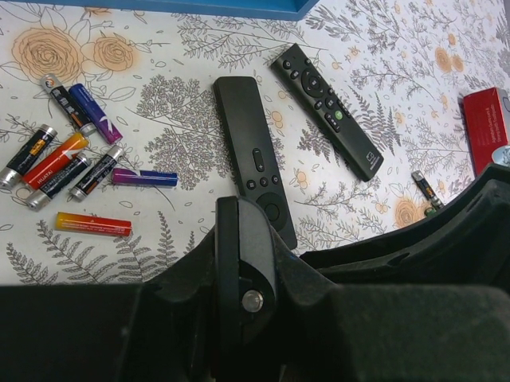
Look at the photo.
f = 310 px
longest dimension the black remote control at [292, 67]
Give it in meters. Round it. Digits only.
0.15
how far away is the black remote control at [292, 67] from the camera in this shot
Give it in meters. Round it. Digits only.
0.29
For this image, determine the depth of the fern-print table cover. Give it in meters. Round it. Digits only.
0.40
